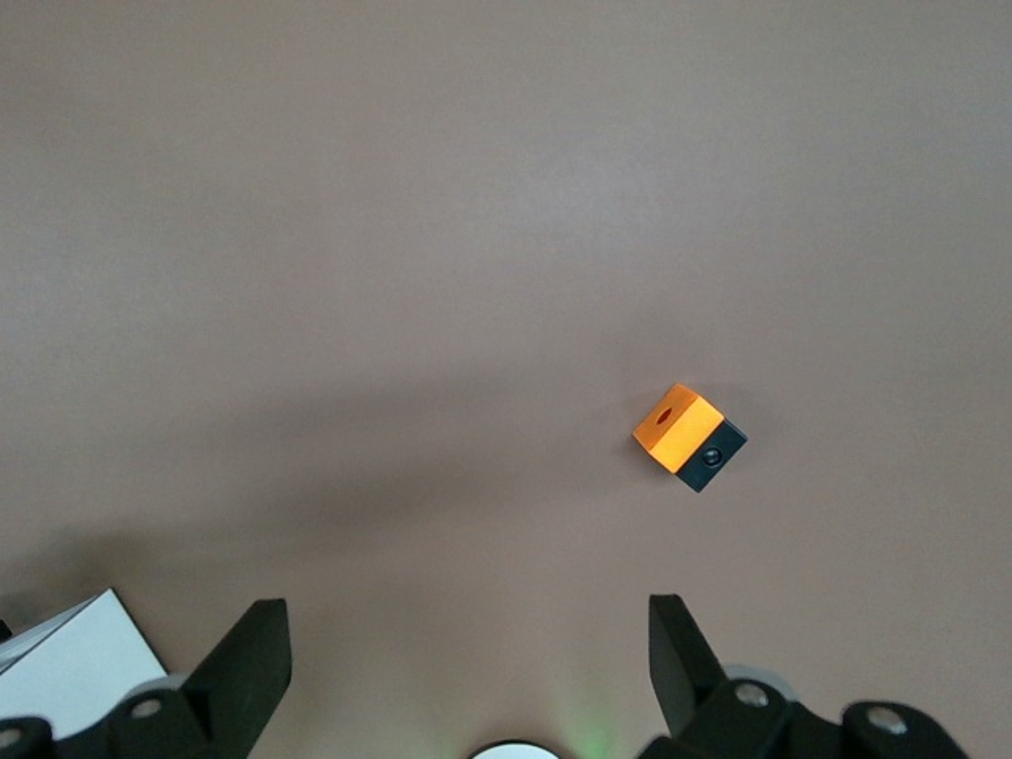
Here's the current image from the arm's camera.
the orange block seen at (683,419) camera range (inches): 22.4
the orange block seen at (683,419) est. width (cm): 7.2
